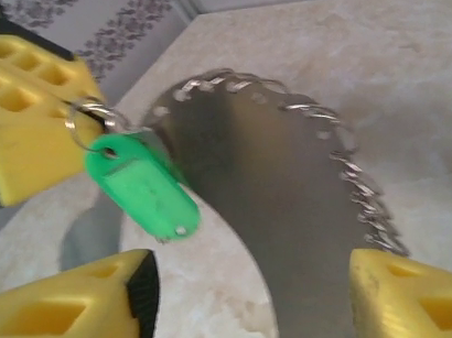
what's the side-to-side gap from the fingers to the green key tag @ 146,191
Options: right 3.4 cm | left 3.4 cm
left 3.4 cm
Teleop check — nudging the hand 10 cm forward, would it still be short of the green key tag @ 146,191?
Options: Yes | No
No
